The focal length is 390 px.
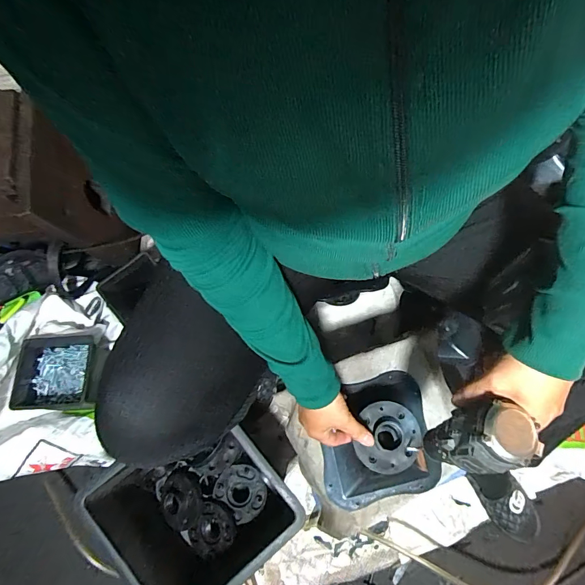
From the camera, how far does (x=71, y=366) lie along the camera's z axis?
2.424 ft

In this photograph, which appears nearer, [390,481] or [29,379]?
[390,481]

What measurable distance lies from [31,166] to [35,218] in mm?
89

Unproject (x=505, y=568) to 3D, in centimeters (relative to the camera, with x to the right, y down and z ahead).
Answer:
(44.0, 56.8, 74.0)

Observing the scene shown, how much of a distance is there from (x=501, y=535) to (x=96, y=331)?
92.5 centimetres

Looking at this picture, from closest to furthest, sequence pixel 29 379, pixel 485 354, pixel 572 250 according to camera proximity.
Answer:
pixel 572 250, pixel 29 379, pixel 485 354

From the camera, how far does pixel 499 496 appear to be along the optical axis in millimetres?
730

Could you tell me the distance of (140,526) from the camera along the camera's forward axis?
66.8 centimetres

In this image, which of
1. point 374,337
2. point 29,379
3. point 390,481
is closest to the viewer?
point 390,481

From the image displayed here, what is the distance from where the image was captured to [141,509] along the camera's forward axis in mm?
679

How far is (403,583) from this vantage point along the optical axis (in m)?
0.746

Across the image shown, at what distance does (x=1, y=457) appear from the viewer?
0.704 meters

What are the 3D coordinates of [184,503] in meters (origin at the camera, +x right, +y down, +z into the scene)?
(-0.192, 0.383, 0.687)

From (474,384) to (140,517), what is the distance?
2.052 feet

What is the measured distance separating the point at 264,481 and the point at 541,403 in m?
0.518

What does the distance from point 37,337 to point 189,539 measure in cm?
46.3

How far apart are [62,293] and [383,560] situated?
0.838 meters

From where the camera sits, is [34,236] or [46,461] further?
[34,236]

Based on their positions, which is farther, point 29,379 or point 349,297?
point 349,297

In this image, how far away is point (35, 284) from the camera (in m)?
0.738

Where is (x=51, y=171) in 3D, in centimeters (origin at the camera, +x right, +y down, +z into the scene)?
(-41.1, -20.5, 69.9)

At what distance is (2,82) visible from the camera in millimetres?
745

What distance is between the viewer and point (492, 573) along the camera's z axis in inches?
29.02
